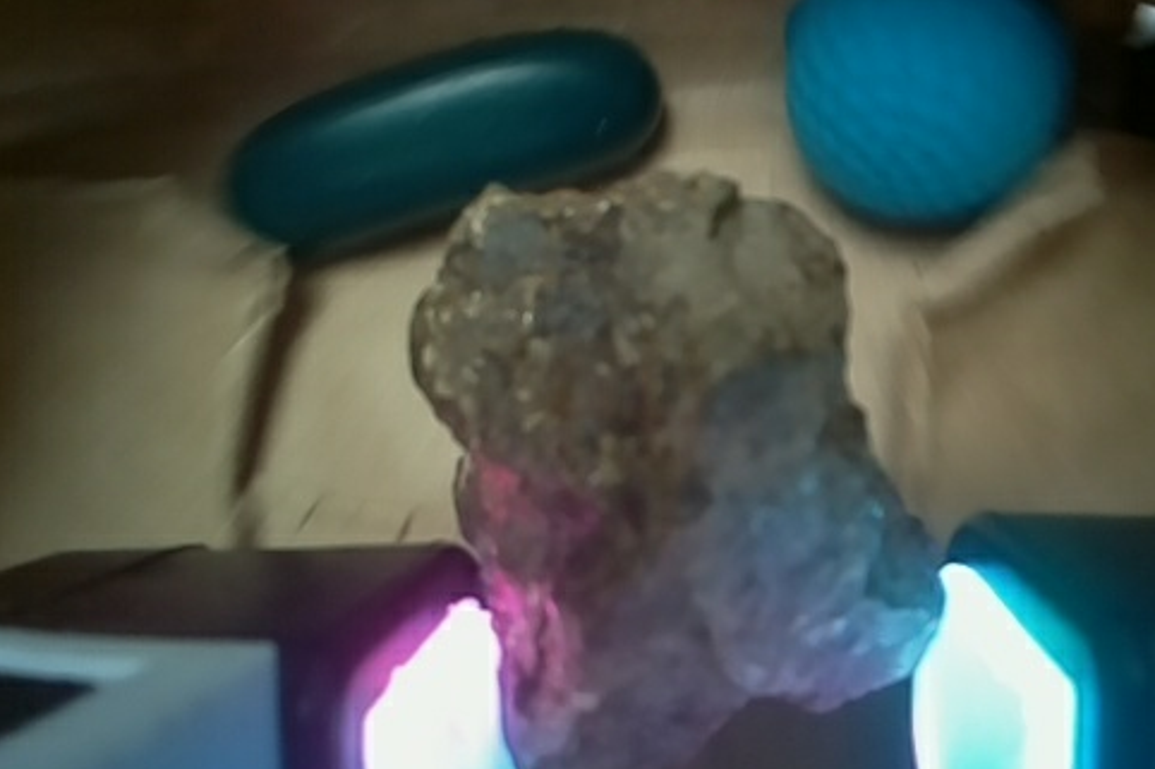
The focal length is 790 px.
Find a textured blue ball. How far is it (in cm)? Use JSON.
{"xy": [928, 58], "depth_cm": 10.3}
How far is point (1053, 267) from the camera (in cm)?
12.6
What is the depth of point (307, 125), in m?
0.120
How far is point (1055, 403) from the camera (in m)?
0.124
